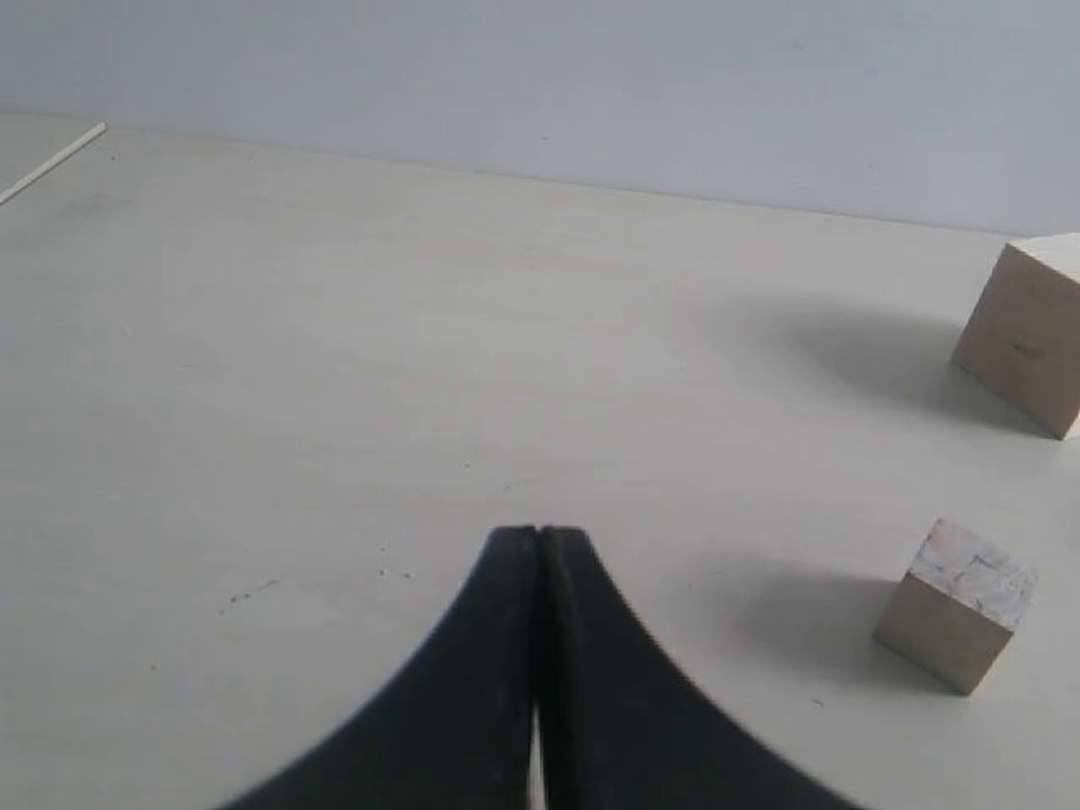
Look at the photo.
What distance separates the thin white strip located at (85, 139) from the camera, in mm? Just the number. 630
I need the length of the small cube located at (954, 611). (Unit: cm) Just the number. 5.3
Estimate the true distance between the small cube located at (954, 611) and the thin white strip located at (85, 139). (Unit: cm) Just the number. 64.4
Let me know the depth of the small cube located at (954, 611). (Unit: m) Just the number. 0.300
